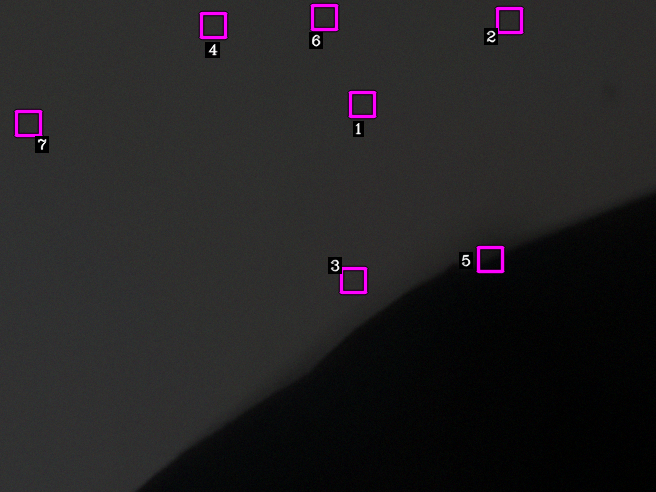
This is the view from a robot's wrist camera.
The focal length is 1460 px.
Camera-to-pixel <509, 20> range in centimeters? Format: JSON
{"result_cm": 27.5}
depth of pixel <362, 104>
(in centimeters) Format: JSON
{"result_cm": 27.5}
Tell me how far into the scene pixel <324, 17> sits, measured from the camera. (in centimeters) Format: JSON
{"result_cm": 27.3}
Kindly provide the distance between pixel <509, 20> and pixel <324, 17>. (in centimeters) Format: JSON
{"result_cm": 3.5}
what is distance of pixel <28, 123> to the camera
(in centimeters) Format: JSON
{"result_cm": 27.4}
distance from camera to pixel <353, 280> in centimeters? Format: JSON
{"result_cm": 27.9}
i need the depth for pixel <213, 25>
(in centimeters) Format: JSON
{"result_cm": 27.3}
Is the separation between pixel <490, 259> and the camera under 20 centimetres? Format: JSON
{"result": false}
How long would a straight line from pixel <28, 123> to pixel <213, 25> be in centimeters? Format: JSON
{"result_cm": 3.8}
